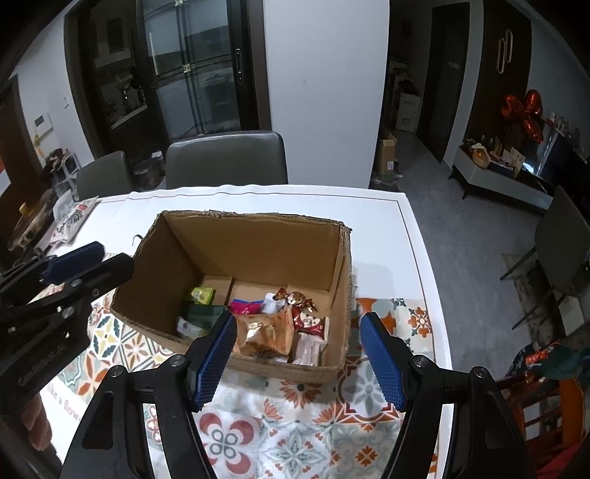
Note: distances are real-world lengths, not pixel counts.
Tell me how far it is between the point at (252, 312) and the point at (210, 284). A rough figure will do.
10 cm
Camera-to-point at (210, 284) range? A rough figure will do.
35 cm
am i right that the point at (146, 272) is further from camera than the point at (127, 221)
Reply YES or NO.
NO
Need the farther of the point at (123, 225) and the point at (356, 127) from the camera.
the point at (356, 127)
